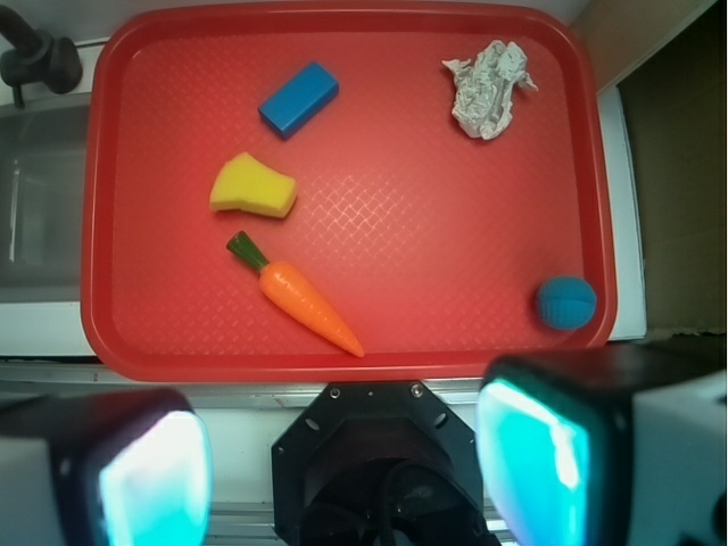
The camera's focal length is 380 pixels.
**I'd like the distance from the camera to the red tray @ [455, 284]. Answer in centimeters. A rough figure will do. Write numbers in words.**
twenty-nine centimetres

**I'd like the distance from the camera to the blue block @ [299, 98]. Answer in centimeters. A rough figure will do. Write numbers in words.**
twenty-nine centimetres

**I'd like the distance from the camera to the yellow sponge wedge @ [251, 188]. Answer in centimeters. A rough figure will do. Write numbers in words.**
twenty-seven centimetres

